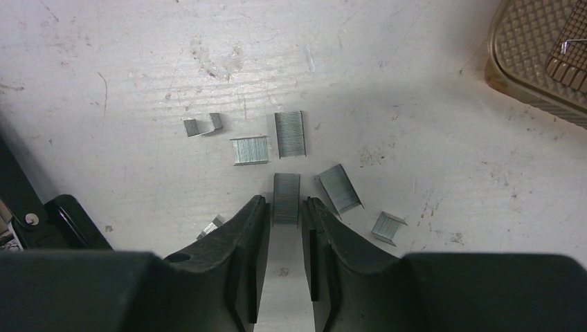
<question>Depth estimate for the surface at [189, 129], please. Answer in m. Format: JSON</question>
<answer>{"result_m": 0.144}</answer>
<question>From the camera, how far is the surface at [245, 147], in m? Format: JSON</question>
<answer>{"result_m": 0.147}</answer>
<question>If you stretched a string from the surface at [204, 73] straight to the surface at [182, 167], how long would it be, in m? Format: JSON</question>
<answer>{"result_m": 0.047}</answer>
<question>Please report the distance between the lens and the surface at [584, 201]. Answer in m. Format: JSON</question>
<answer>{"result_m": 0.148}</answer>
